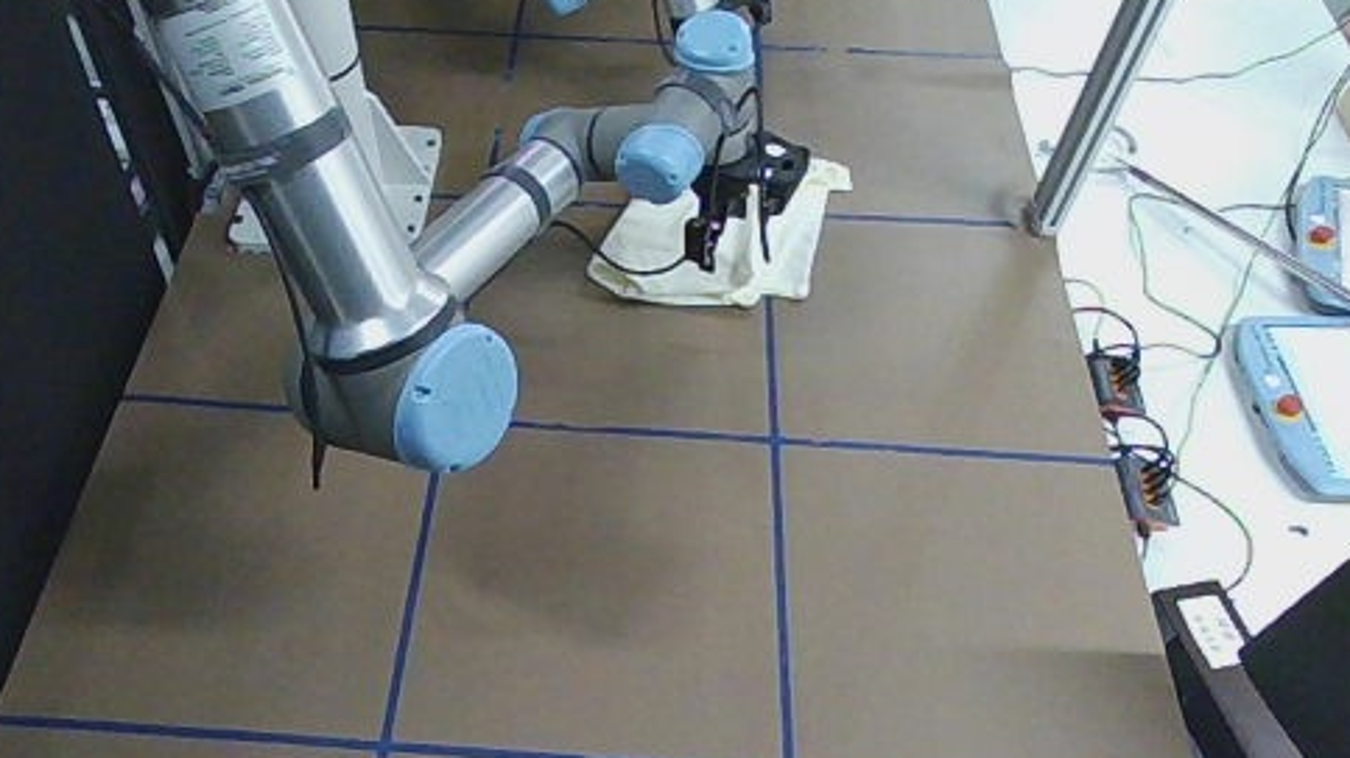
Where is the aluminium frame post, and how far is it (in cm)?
(1136, 12), 116.4 cm
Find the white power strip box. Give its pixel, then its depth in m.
(1217, 633), 1.131 m
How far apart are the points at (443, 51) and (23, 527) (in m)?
0.997
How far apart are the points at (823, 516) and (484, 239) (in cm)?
49.9
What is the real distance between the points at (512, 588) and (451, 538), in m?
0.096
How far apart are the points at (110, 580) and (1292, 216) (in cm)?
175.7
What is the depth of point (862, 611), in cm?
110.8
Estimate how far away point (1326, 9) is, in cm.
193.9
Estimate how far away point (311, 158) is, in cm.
67.6
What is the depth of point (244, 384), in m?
1.282
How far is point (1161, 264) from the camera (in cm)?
155.6
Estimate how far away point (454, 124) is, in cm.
157.5
